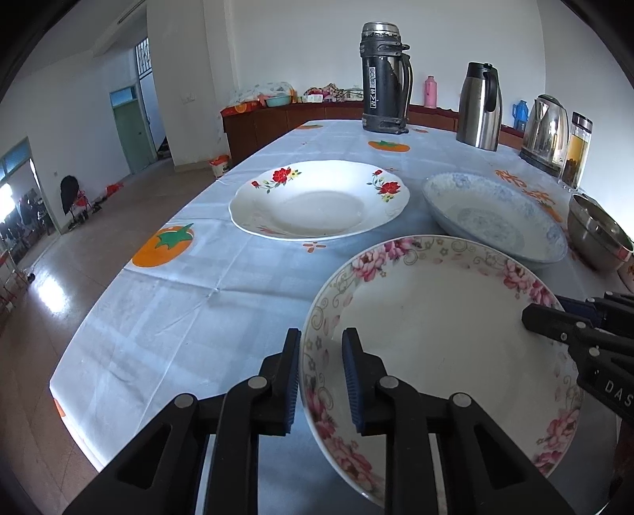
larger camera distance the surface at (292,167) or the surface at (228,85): the surface at (228,85)
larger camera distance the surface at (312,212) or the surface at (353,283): the surface at (312,212)
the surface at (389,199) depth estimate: 223 millimetres
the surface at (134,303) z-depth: 175 millimetres
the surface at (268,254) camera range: 208 millimetres
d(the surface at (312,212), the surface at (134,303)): 200 millimetres
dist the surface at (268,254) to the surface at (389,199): 126 millimetres
